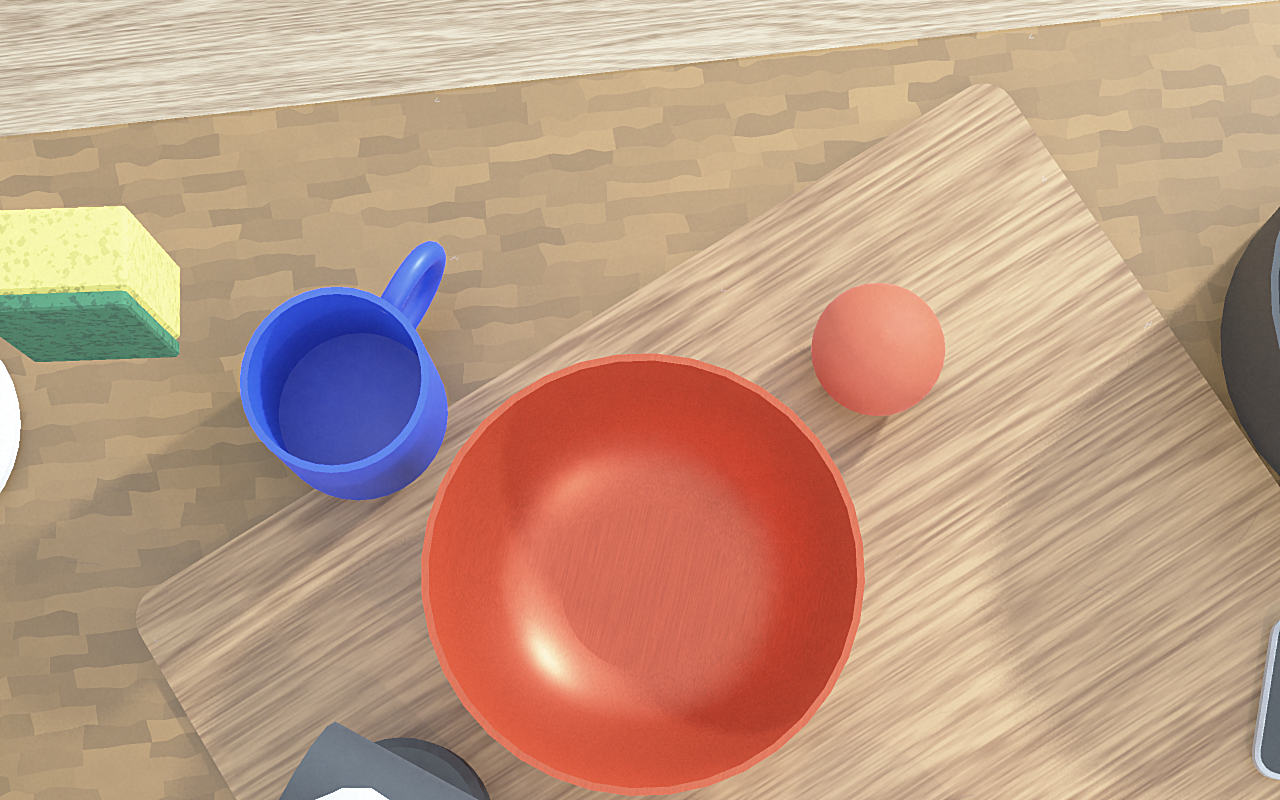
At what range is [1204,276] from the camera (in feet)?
3.283

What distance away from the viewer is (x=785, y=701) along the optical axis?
92.7 cm

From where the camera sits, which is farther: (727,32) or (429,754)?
(727,32)

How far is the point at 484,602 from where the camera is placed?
0.951m

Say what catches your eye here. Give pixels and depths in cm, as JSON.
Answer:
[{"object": "sponge", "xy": [86, 286], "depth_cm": 78.4}, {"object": "mug", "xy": [350, 383], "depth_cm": 99.0}]

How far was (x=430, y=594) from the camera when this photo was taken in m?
0.908

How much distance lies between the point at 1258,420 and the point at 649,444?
259 mm

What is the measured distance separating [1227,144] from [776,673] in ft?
1.030

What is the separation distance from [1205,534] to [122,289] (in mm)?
474

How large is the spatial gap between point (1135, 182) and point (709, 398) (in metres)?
0.224

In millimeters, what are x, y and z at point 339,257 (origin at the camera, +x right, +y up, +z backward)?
(-134, 63, -1008)

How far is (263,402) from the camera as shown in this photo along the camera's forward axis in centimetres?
95.0

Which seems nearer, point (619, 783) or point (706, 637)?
point (619, 783)

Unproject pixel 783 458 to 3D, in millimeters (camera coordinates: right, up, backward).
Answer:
(60, -24, -945)

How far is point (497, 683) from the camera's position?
93.5 centimetres

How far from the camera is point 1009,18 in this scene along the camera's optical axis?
6.375 ft

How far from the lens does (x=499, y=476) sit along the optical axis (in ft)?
3.117

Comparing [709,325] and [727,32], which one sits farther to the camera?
[727,32]
